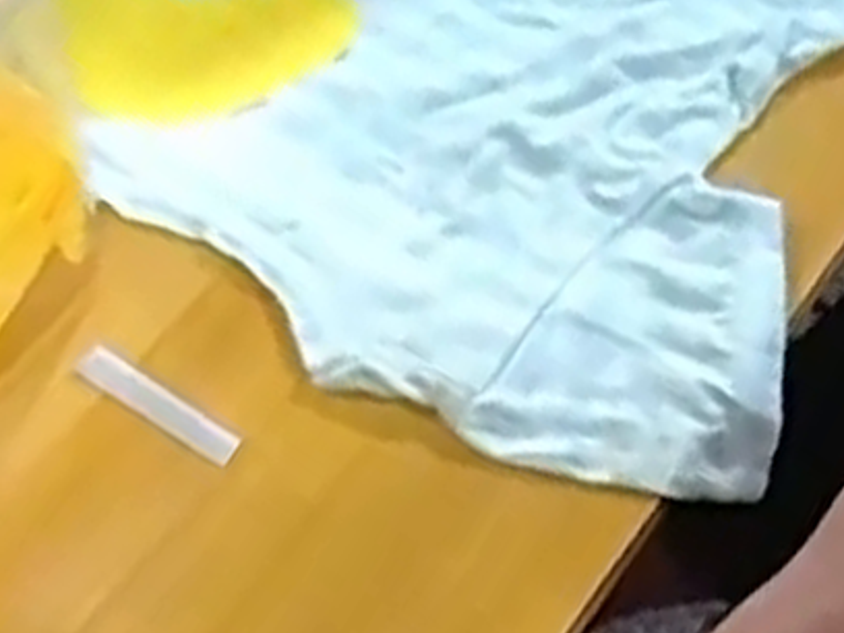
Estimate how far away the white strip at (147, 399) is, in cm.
49.9
